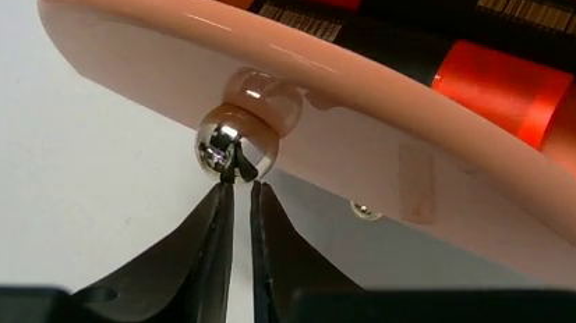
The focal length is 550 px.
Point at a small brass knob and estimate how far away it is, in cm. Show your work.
Pixel: (235, 145)
Opposite edges: (198, 128), (271, 165)
Size in the image = √((271 − 198)² + (165 − 128)²) = 82 px
True size ≈ 2.1 cm
Depth = focal length × true size / size in the image = 550 × 2.1 / 82 = 14.1 cm
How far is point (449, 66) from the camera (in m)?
0.158
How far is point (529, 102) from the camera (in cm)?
14.9
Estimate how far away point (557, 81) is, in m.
0.152
